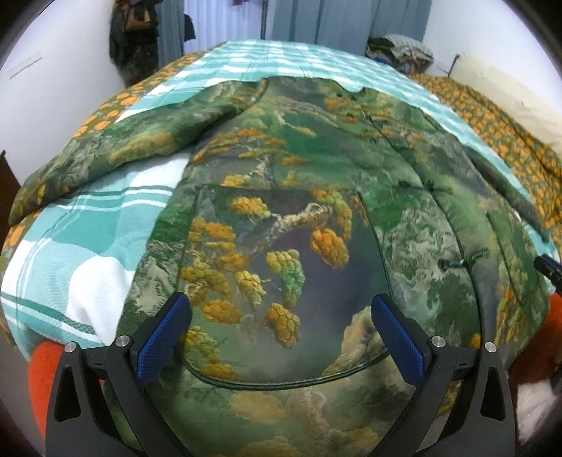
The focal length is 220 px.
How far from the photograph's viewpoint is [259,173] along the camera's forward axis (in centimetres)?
18.5

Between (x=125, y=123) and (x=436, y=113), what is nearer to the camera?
(x=125, y=123)

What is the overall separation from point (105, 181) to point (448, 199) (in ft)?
1.316

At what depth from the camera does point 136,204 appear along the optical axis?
18.5 centimetres

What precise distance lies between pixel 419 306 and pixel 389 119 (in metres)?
0.331

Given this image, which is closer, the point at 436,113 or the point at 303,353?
the point at 303,353

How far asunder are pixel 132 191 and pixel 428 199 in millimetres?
308

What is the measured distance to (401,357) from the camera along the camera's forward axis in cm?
6.9

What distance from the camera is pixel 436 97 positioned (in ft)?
2.693

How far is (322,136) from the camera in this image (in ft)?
0.767

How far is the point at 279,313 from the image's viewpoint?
0.383ft

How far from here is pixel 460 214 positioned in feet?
0.550

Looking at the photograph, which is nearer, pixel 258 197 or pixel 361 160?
pixel 258 197

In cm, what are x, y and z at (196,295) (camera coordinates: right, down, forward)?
(-4.9, 3.6, 11.8)

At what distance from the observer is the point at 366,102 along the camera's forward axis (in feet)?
1.189

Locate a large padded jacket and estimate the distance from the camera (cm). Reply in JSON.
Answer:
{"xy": [316, 197], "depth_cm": 17.1}

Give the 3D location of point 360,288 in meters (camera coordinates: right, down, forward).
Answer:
(0.050, 0.035, 0.128)

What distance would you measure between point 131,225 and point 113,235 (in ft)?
0.074
